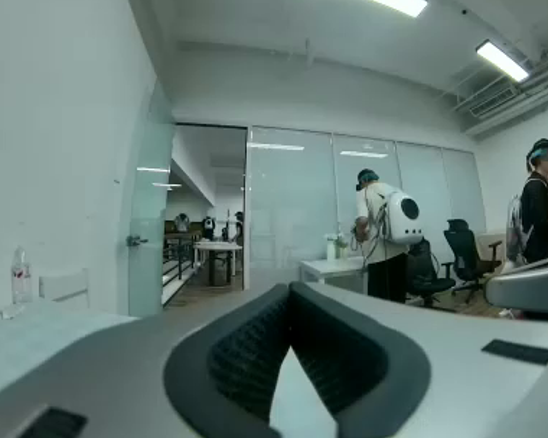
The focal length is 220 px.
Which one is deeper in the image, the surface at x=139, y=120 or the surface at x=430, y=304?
The farther one is the surface at x=430, y=304.

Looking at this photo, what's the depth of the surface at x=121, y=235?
Depth: 1.41 m.

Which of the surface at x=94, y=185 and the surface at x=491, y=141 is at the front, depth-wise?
The surface at x=94, y=185 is closer to the camera.

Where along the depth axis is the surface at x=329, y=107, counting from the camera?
Roughly 2.59 m from the viewpoint.

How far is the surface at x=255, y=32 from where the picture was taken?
I'd estimate 1.98 m.

